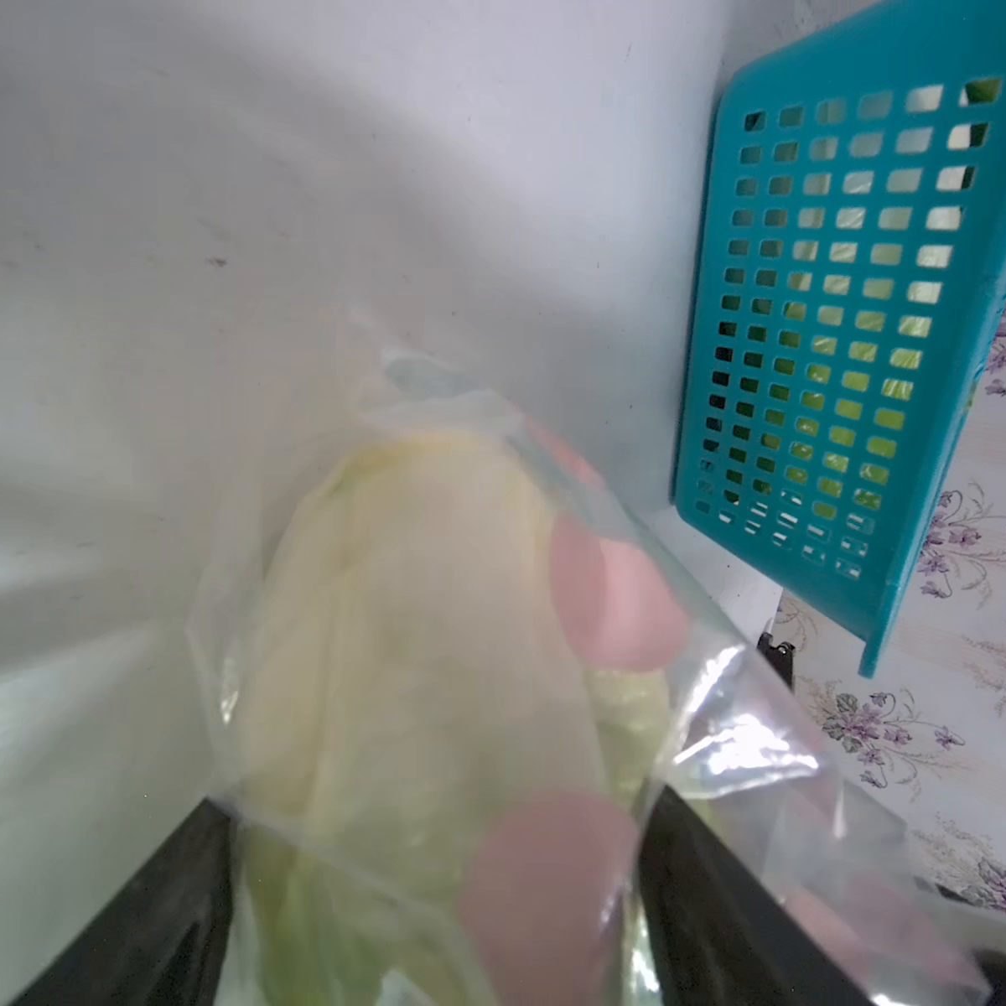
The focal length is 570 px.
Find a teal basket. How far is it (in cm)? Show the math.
Position in the image: (884, 134)
Opposite edges: (702, 243), (990, 341)
Size in pixels = √((990 − 702)² + (341 − 243)²) = 304 px
Physical size ≈ 10.7 cm
Distance from the camera = focal length × physical size ÷ size in pixels = 570 × 10.7 ÷ 304 = 20.1 cm
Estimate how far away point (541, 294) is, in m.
0.176
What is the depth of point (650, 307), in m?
0.236
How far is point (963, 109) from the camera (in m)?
0.167
